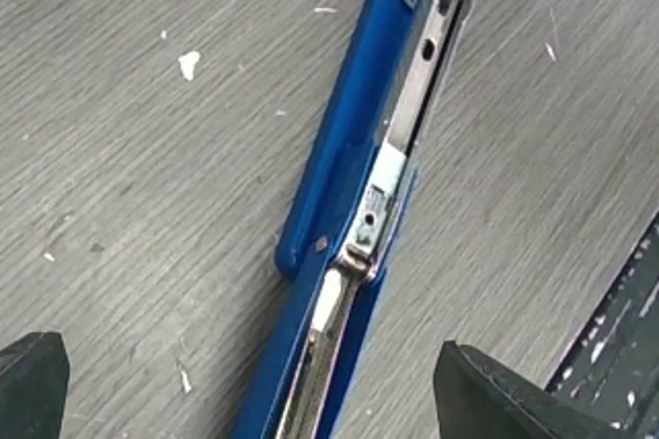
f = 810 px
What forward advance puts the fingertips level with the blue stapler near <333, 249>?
8.5 cm.
